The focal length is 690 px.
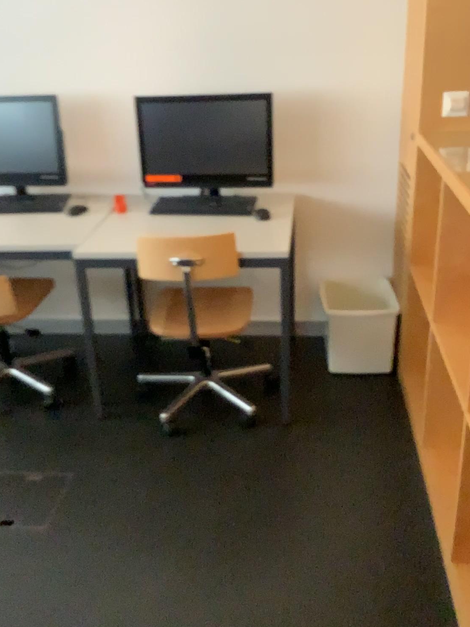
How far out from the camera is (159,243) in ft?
8.10

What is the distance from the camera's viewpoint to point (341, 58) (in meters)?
2.91

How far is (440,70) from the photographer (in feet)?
7.90

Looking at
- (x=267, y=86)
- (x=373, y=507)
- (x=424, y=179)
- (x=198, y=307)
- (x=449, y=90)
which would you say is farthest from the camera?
(x=267, y=86)

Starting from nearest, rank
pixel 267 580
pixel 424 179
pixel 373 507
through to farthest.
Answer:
pixel 267 580 < pixel 373 507 < pixel 424 179

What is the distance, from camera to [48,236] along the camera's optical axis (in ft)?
8.99

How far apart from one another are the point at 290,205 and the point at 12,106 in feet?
4.24

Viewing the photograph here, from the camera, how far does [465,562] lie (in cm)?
198

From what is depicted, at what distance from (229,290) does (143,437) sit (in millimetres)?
679

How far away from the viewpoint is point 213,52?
9.72ft

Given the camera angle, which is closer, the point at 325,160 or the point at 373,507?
the point at 373,507

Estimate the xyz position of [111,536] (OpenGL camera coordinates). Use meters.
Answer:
(-0.39, -0.70, -2.20)

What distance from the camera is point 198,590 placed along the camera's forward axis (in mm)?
1988

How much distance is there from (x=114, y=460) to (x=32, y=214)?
116cm

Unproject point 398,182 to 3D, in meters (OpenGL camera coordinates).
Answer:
(0.68, 0.55, -2.87)

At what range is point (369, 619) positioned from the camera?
1885 millimetres

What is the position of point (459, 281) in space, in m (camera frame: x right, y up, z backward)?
(0.69, 0.10, -2.12)

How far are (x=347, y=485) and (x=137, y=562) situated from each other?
2.46ft

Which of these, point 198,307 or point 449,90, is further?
point 198,307

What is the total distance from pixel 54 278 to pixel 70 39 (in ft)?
3.49

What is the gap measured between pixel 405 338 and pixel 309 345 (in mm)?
600

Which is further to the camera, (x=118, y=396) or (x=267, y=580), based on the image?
(x=118, y=396)

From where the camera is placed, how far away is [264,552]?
2.11 metres
